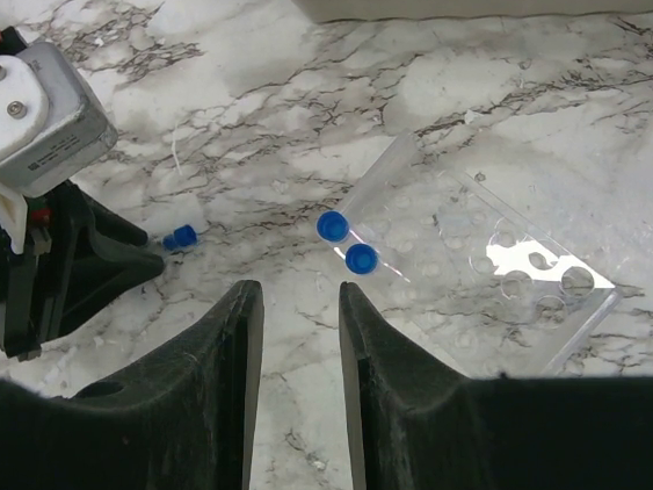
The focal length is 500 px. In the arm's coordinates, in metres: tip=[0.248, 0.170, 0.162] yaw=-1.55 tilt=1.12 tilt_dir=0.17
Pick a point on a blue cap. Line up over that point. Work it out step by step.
Blue cap: pixel (360, 256)
Going straight down, the gripper lands at: (384, 317)
Gap right in the picture ≈ 0.003 m
Gap up in the picture ≈ 0.022 m
Picture right, in the arm's axes = (cos(yaw), sin(yaw)) = (cos(-1.55), sin(-1.55)) = (0.021, -1.000)
Picture up, in the arm's axes = (-sin(yaw), cos(yaw)) = (1.000, 0.021)
Move = gap right × picture right + gap up × picture up = 0.003 × (0.021, -1.000) + 0.022 × (1.000, 0.021) = (0.022, -0.003) m
Goal = tip + move = (0.248, 0.170) + (0.022, -0.003) = (0.270, 0.167) m
Length of the move = √(0.022² + (-0.003)²) = 0.022 m
Already lined up (within 0.02 m)? 0.022 ≥ 0.02, so no
